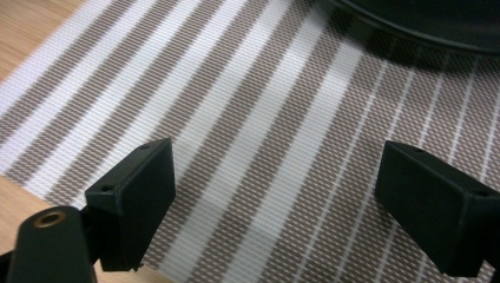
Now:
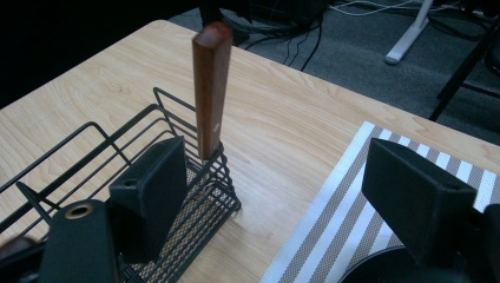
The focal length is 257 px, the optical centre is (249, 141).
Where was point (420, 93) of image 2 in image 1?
out of view
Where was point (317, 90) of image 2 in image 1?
out of view
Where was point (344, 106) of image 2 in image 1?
out of view
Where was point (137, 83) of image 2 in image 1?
out of view
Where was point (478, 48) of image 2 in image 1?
out of view
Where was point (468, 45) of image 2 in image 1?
out of view
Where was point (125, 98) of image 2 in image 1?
out of view
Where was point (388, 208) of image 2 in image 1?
on the gripper
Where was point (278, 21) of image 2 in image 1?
out of view
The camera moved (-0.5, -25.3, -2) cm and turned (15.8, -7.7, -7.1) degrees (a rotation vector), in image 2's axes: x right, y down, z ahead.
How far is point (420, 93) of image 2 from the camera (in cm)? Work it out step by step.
Same point in image 1: out of view, so can't triangulate
Depth ≈ 120.2 cm
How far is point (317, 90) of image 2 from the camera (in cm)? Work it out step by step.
Same point in image 1: out of view, so can't triangulate
Depth ≈ 39.4 cm
